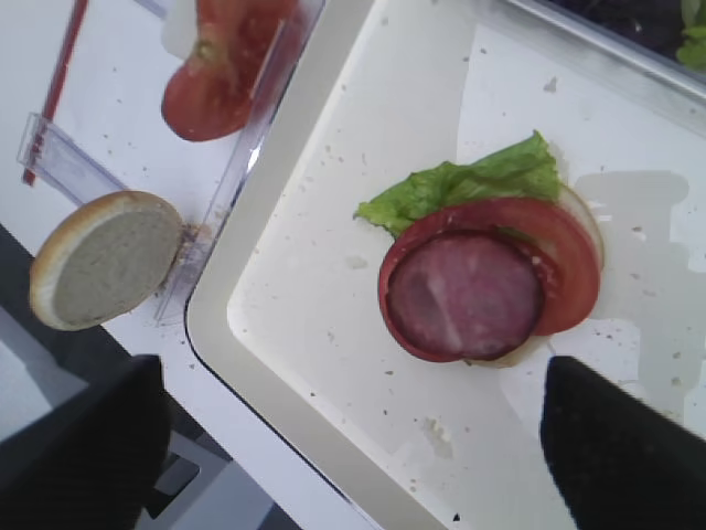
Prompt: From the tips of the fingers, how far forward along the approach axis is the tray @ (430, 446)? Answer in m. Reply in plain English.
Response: Measured along the approach axis, the fingertips are short of the tray @ (430, 446) by 0.117 metres.

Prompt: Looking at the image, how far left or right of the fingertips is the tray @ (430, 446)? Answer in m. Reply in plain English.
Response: Relative to the jaws, the side-to-side position of the tray @ (430, 446) is 0.039 metres to the right.

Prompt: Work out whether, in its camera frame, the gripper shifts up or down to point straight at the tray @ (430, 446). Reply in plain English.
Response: In the wrist camera image, pointing straight at the tray @ (430, 446) requires the gripper to move down.

